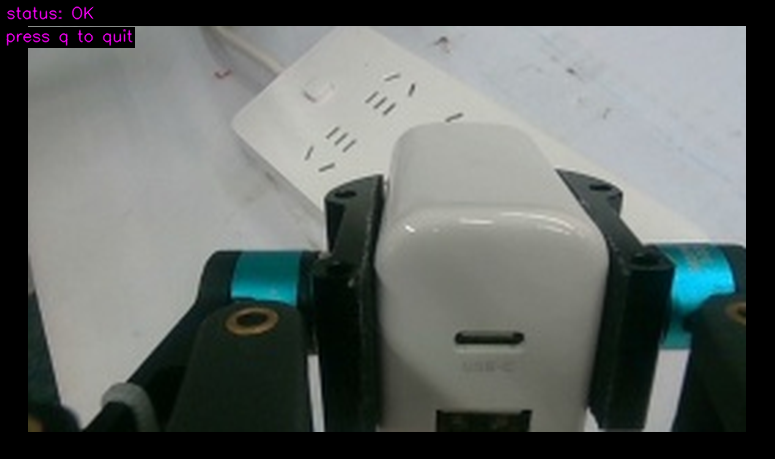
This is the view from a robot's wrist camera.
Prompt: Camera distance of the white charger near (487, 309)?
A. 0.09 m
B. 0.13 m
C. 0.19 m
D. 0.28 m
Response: A. 0.09 m

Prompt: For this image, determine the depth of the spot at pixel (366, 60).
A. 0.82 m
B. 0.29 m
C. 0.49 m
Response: B. 0.29 m

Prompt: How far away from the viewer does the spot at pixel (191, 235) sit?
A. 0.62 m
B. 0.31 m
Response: B. 0.31 m

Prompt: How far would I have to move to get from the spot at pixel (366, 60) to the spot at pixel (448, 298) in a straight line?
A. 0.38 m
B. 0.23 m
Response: B. 0.23 m

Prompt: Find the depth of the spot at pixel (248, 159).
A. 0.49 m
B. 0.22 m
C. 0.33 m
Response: C. 0.33 m

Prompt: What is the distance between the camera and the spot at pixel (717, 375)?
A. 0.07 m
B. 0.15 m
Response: A. 0.07 m

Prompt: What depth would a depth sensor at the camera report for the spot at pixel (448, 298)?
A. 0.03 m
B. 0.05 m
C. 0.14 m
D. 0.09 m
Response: D. 0.09 m

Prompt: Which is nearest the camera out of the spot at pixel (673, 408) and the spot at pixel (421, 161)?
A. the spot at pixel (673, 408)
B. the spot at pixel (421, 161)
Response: B. the spot at pixel (421, 161)

